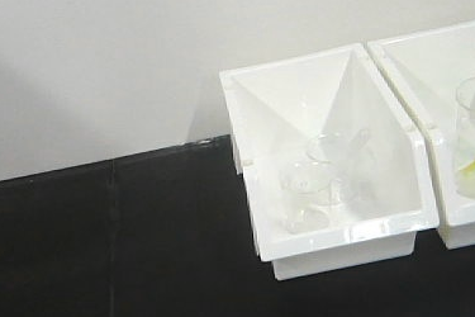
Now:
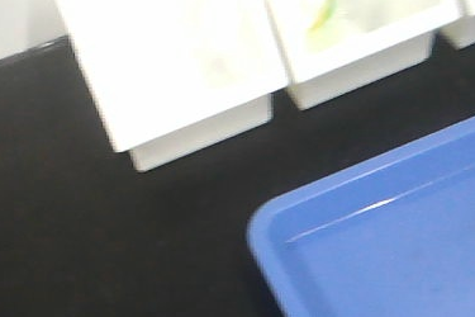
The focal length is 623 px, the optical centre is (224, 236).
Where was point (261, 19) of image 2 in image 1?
[424, 161]
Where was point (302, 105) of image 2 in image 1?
[448, 245]
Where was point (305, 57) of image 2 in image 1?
[461, 203]
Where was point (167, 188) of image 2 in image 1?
[301, 302]
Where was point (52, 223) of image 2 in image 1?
[187, 315]
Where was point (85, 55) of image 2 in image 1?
[251, 169]
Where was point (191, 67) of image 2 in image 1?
[340, 188]
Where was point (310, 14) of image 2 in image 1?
[468, 157]
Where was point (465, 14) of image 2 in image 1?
out of view
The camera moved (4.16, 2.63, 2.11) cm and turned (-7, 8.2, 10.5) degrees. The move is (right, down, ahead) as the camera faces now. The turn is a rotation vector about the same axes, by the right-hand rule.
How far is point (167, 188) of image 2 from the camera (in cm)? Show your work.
Match in image 1: (301, 302)
Lens distortion: small
Without the rotation = (301, 302) rotated by (7, -8.2, -10.5) degrees = (215, 219)
Shift in x = 215 - 167 = 48 px
Pixels from centre = 215 - 224 = -9 px
Depth = (focal length * move right - pixels from centre * move ahead) / shift = (623 * 4.16 - (-9) * 2.11) / 48 = (2591.68 - (-18.99)) / 48 = 2610.67 / 48 = 54.4 cm
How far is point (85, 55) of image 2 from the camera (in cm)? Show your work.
Match in image 1: (251, 169)
Lens distortion: small
Without the rotation = (251, 169) rotated by (7, -8.2, -10.5) degrees = (141, 95)
Shift in x = 141 - 85 = 56 px
Pixels from centre = 141 - 224 = -83 px
Depth = (focal length * move right - pixels from centre * move ahead) / shift = (623 * 4.16 - (-83) * 2.11) / 56 = (2591.68 - (-175.13)) / 56 = 2766.81 / 56 = 49.4 cm
